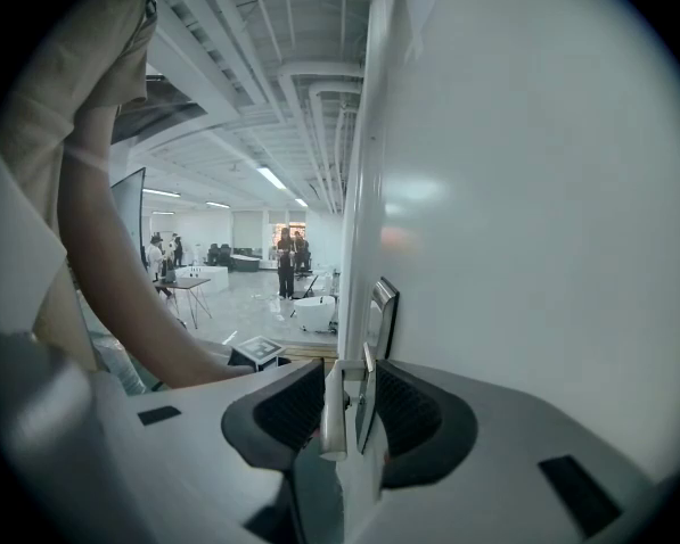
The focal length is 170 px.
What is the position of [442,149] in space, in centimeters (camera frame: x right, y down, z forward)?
(6.9, -8.4, 9.3)

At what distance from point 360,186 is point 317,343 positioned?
2.354 meters

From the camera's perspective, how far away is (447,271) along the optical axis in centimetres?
9.3

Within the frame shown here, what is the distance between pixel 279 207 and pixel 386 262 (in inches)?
164.62

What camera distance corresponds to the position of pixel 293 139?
193.7 cm

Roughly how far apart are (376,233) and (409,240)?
0.131 meters

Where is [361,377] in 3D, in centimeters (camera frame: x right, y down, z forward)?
(2.8, 14.3, 21.0)

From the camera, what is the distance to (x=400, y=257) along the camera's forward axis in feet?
0.568

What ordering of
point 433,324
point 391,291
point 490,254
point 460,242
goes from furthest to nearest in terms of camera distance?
1. point 391,291
2. point 433,324
3. point 460,242
4. point 490,254

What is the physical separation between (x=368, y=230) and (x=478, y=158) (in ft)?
0.839

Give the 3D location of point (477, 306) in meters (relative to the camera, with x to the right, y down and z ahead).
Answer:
(0.063, 0.016, 0.065)

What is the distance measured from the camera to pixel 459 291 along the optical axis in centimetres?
8.0

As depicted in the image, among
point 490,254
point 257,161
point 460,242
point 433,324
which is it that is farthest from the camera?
point 257,161

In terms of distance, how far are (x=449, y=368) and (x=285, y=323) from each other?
10.196 feet

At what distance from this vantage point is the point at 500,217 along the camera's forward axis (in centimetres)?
5.3

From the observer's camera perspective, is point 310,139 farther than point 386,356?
Yes

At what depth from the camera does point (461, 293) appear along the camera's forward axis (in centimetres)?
7.8

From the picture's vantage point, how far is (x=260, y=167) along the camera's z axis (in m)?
2.325

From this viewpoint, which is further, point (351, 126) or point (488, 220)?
point (351, 126)

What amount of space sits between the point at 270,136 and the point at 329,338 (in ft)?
9.713

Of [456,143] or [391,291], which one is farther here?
[391,291]

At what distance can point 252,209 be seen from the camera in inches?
148.52

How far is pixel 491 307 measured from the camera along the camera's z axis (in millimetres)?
57
